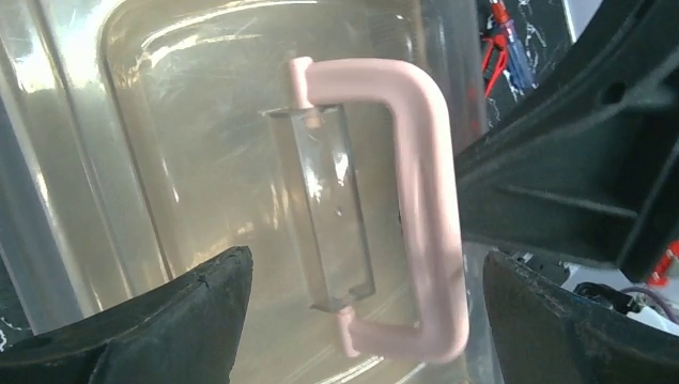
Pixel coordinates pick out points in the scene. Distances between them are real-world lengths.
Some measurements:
What's the distance between point 46,348 and point 483,188? Answer: 13.2 centimeters.
In terms of distance from the camera, does point 642,235 exceed point 204,276? Return a boolean. Answer: True
What's the depth to point 483,188? Answer: 16.0 centimeters.
Distance of point 46,348 from the lens? Answer: 7.3 centimeters.
closest to cam between point 322,264 and point 577,204? Answer: Point 577,204.
So how far away from us is point 595,247 in this picture? Answer: 16.4 centimeters.
